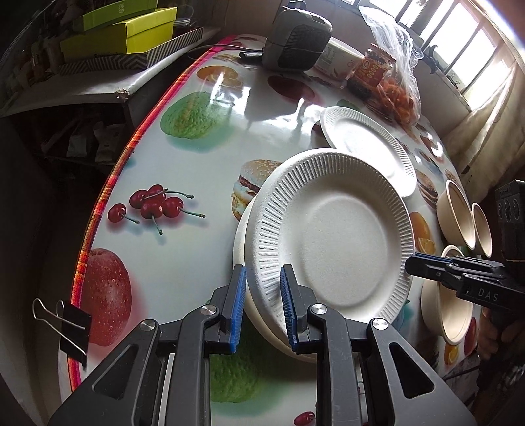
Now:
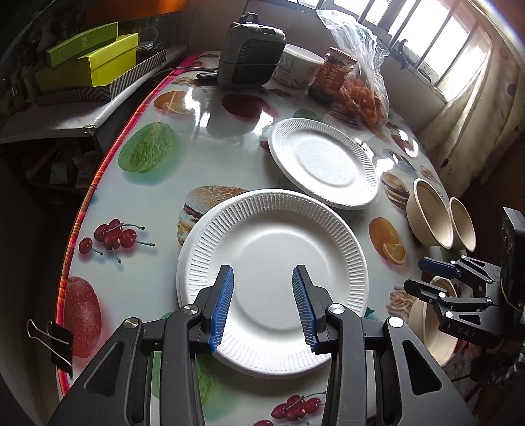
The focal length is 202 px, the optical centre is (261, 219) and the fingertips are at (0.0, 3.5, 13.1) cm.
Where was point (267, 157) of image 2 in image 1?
[319, 140]
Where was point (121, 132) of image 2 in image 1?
[161, 98]
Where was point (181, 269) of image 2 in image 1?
[239, 242]
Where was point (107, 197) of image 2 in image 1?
[146, 161]
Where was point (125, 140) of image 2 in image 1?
[167, 105]
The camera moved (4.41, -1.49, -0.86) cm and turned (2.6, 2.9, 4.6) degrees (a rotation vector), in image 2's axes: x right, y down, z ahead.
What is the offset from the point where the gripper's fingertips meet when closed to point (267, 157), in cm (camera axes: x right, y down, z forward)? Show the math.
Match in image 1: (319, 140)
Lens distortion: too large to triangulate
Estimated depth: about 25.0 cm
Right of the camera: about 0.8 cm
Down from the camera: about -8.0 cm
From the fingertips = (right, down, depth) - fingertips = (0.8, -8.0, 25.0) - (0.0, 3.5, 13.1) = (0.8, -11.5, 11.9) cm
Between the fingers? no
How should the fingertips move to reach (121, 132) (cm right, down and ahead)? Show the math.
Match in image 1: (161, 98)
Lens distortion: too large to triangulate
Estimated depth: about 21.4 cm
Right of the camera: about -19.7 cm
Down from the camera: about -12.3 cm
From the fingertips = (right, down, depth) - fingertips = (-19.7, -12.3, 21.4) - (0.0, 3.5, 13.1) = (-19.7, -15.8, 8.3) cm
Between the fingers? no
